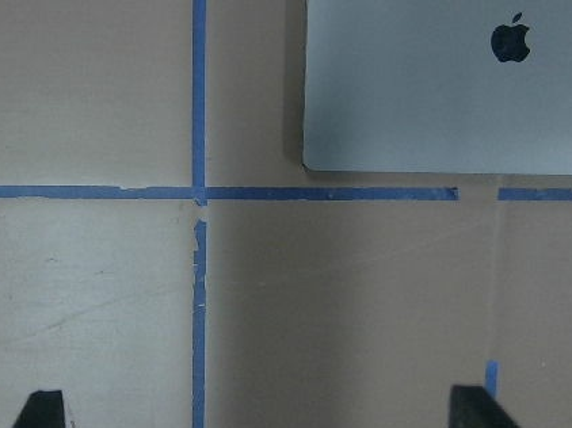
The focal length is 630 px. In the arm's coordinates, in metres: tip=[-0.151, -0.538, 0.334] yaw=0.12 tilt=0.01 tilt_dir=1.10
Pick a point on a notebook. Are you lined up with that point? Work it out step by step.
Notebook: pixel (473, 37)
Spot straight below the gripper: (218, 205)
Gap right in the picture ≈ 0.196 m
Gap up in the picture ≈ 0.128 m
Picture right, in the arm's axes = (cos(yaw), sin(yaw)) = (cos(0.12), sin(0.12)) = (0.993, 0.120)
Picture up, in the arm's axes = (-sin(yaw), cos(yaw)) = (-0.120, 0.993)
Move = gap right × picture right + gap up × picture up = 0.196 × (0.993, 0.120) + 0.128 × (-0.120, 0.993) = (0.179, 0.151) m
New position = tip + move = (-0.151, -0.538) + (0.179, 0.151) = (0.028, -0.387) m
Distance to move = √(0.179² + 0.151²) = 0.234 m
Lined up (within 0.02 m)? 0.234 ≥ 0.02, so no
